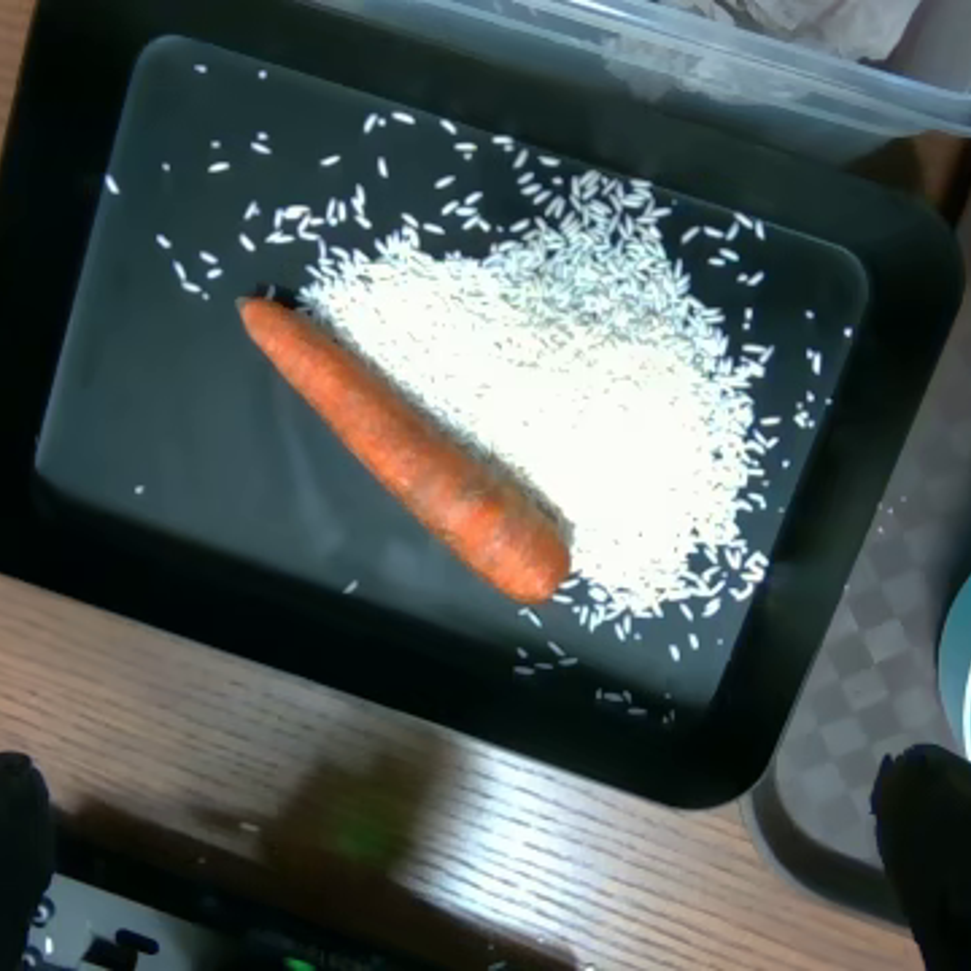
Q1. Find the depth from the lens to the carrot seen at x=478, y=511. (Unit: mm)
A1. 265 mm, roughly.

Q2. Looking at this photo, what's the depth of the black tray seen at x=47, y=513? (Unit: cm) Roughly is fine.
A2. I'd estimate 30 cm.

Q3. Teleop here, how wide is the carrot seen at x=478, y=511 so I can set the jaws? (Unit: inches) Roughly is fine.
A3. About 1 in.

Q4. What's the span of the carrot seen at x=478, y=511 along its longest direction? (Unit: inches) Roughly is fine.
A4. It's about 5 in long.

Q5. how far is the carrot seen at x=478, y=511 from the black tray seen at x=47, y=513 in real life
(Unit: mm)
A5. That's roughly 154 mm.

